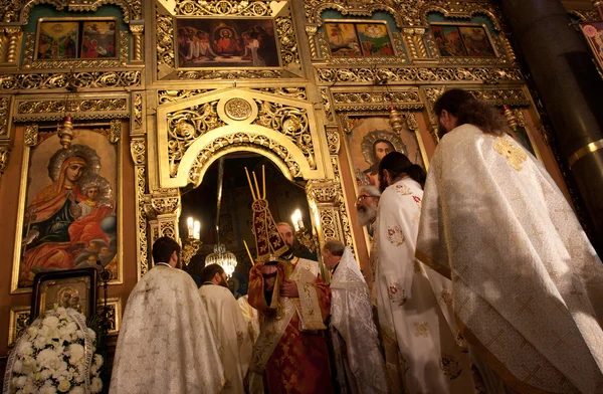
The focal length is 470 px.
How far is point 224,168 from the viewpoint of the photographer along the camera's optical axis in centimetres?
717

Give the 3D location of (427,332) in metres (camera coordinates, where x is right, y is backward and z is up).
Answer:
(0.79, -2.98, -0.85)

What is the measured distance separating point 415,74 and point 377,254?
4.72 meters

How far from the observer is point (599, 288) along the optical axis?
7.53 feet

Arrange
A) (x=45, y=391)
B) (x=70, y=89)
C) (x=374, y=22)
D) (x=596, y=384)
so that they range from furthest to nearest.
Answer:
(x=374, y=22), (x=70, y=89), (x=45, y=391), (x=596, y=384)

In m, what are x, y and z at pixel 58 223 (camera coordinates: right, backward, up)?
(-2.76, -5.39, -0.30)

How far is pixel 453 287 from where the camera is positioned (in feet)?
7.13

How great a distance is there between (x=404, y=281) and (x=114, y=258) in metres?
3.55

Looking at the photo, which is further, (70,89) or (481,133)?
(70,89)

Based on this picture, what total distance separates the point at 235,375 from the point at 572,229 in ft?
10.9

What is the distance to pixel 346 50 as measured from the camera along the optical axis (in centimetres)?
738

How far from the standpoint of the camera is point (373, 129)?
6.81 m

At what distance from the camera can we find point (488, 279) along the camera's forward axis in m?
2.11

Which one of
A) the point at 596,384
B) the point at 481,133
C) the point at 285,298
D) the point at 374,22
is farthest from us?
the point at 374,22

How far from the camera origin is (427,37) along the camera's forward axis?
307 inches

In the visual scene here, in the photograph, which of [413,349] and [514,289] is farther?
[413,349]

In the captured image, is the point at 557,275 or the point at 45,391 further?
the point at 45,391

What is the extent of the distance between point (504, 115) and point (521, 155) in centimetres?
515

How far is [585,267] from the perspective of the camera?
7.71 ft

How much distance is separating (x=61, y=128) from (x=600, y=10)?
7.68 m

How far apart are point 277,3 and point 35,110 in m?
3.92

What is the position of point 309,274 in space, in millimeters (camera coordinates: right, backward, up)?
(72, -4531, -744)

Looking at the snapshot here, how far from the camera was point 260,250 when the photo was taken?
13.5ft
